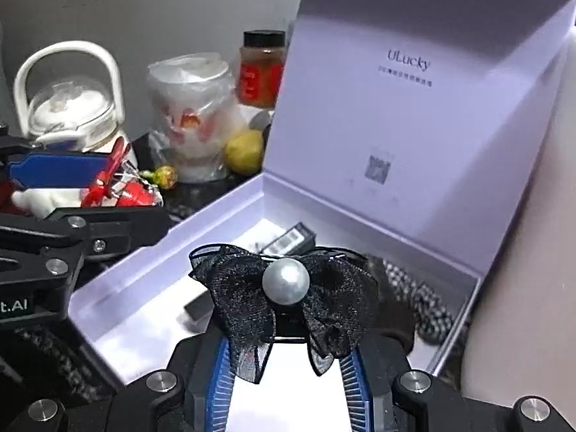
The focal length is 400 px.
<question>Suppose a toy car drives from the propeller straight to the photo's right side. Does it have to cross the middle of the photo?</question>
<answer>Yes</answer>
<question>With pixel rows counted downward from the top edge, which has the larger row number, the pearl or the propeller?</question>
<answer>The pearl</answer>
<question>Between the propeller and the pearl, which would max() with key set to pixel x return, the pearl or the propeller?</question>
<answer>The pearl</answer>
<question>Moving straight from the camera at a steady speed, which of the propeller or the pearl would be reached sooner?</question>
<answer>The pearl</answer>
